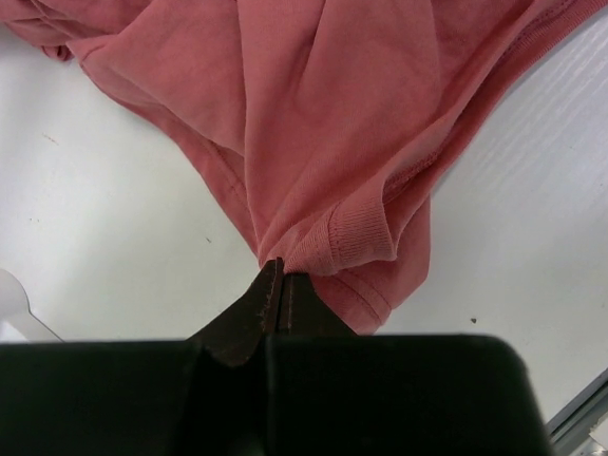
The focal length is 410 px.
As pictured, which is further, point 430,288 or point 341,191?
point 430,288

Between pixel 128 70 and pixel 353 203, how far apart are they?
0.411 feet

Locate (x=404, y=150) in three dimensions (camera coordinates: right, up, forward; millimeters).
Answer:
(42, 32, 170)

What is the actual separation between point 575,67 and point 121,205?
267mm

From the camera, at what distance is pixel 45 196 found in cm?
28.6

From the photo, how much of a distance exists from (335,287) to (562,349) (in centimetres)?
13.2

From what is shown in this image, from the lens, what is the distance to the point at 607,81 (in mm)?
188

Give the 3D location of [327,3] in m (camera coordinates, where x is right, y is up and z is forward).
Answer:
(0.010, 0.095, 0.171)

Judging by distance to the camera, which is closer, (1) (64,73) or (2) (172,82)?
(2) (172,82)

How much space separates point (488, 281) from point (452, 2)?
0.451ft

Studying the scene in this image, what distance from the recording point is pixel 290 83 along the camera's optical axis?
0.601 ft

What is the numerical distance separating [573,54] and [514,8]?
36 mm

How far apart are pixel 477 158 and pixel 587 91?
0.06 m

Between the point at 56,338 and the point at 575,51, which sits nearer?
the point at 575,51

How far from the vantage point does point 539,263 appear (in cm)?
20.7

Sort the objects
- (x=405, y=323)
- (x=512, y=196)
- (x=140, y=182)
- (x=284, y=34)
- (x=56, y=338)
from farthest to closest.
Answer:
1. (x=56, y=338)
2. (x=140, y=182)
3. (x=405, y=323)
4. (x=512, y=196)
5. (x=284, y=34)

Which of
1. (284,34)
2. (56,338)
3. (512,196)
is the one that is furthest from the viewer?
(56,338)

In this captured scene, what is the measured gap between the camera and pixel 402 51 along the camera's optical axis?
176 millimetres

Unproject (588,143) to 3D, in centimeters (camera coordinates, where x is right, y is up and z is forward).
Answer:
(13.6, 4.1, 19.4)

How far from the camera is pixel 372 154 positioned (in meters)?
0.18

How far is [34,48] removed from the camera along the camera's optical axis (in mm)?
272

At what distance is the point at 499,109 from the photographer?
202 mm

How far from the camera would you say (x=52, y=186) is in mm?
283
